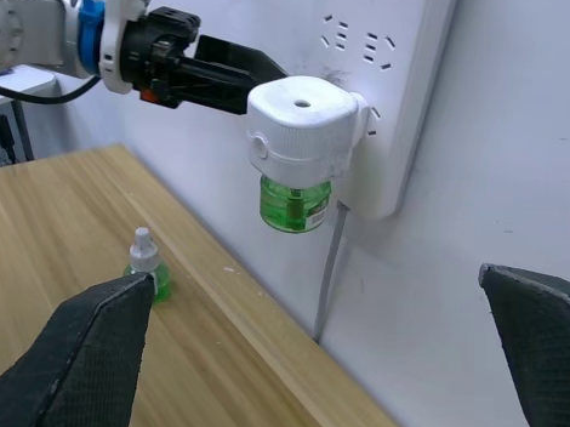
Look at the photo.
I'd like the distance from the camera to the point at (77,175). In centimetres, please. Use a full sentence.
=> The distance from the camera to the point at (77,175) is 67.7 cm.
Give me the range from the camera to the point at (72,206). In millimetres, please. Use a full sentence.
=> From where the picture was taken, the point at (72,206) is about 614 mm away.
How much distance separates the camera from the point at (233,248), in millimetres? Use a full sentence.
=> Measured from the camera, the point at (233,248) is 557 mm away.
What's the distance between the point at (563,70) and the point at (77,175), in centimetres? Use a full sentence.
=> The vector from the point at (563,70) to the point at (77,175) has a length of 62.6 cm.
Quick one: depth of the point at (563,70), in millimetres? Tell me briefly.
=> The point at (563,70) sits 221 mm from the camera.
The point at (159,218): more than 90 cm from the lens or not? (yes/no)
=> no
